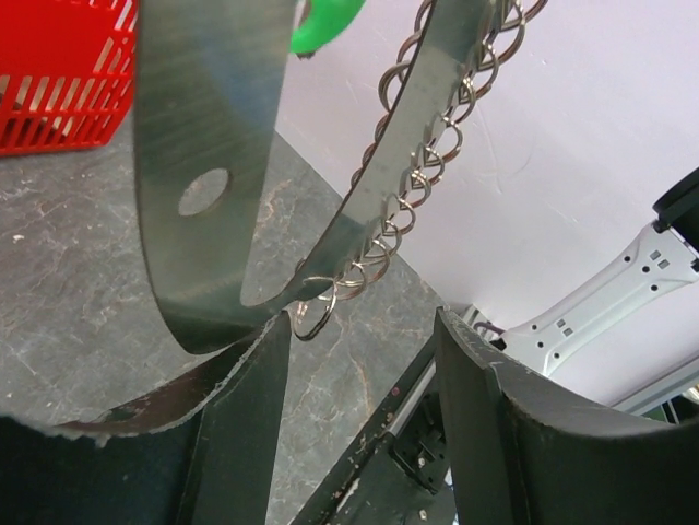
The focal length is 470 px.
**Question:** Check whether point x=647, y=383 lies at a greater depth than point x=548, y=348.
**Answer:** yes

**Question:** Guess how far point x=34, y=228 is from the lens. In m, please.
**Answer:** around 0.450 m

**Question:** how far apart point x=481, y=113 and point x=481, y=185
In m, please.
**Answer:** around 0.113 m

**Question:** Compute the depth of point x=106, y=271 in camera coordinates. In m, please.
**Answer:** around 0.463 m

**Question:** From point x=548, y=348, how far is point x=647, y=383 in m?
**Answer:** around 0.406 m

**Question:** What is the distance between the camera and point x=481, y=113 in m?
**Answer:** around 0.735 m

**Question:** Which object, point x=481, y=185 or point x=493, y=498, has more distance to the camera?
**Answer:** point x=481, y=185

